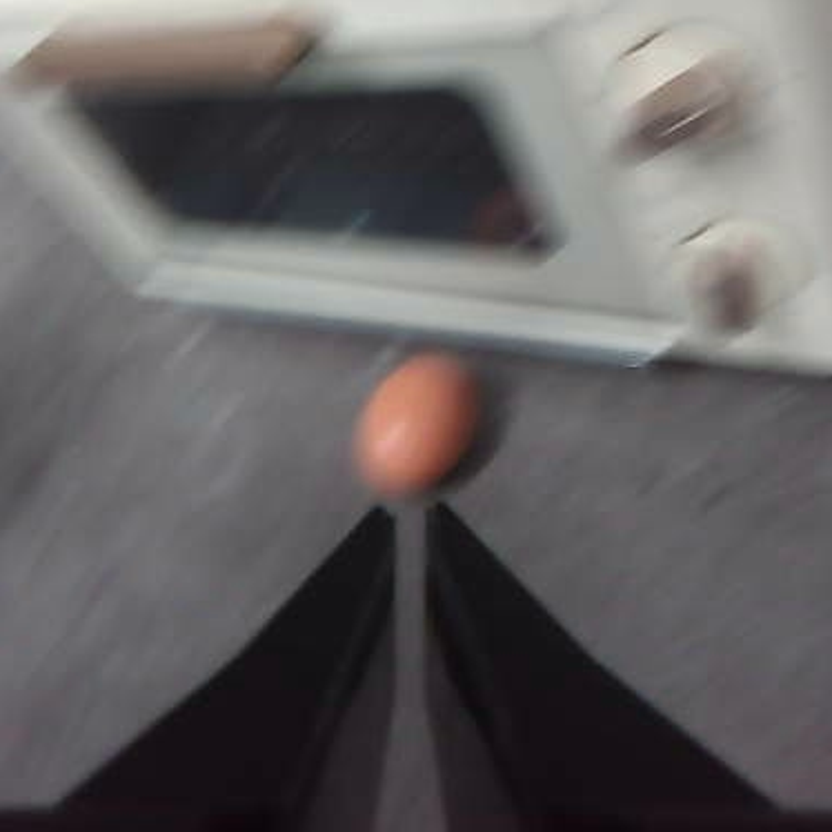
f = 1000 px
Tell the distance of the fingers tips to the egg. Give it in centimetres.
27.4 cm
